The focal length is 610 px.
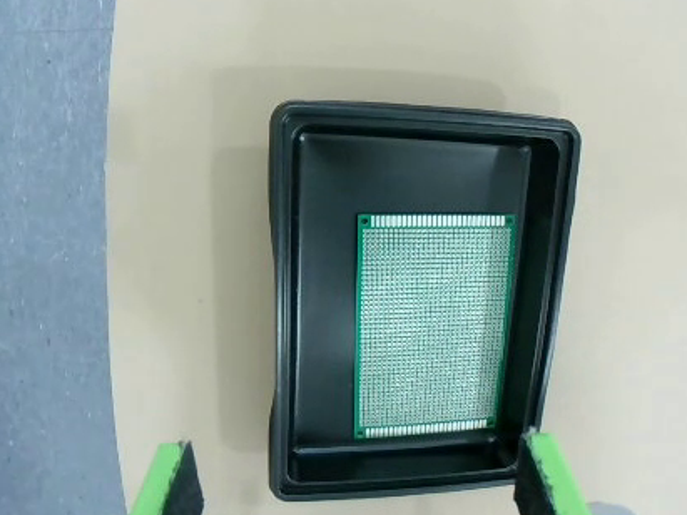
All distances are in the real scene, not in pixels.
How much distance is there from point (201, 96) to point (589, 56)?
195mm

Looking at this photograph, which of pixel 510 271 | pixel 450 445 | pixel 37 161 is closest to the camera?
pixel 510 271

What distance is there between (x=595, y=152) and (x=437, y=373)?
143 mm

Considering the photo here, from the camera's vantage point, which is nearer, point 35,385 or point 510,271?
point 510,271

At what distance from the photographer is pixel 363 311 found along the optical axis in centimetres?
29.2

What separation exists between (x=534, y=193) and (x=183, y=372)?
192 mm

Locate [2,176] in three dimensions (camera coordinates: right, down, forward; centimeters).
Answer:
(-68.2, -16.3, 106.8)

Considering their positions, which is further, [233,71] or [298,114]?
[233,71]

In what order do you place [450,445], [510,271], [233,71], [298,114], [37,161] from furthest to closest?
[37,161]
[450,445]
[510,271]
[233,71]
[298,114]

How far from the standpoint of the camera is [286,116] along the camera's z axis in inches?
9.24

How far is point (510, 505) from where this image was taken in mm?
340

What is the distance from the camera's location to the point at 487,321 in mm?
304

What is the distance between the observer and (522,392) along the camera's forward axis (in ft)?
0.970

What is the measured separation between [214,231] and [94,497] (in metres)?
1.253

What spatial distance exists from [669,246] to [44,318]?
1169 mm

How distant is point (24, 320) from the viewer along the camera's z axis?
3.741 feet

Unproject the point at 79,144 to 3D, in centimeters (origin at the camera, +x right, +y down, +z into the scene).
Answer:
(-51.2, -21.9, 108.1)

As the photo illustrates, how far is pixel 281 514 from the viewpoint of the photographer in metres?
0.315

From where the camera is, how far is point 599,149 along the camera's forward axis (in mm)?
295

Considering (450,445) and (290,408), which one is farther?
(450,445)

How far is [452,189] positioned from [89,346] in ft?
3.567

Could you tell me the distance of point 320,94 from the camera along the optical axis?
26.7cm

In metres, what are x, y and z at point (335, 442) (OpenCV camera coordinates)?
(-0.005, 0.097, 0.308)
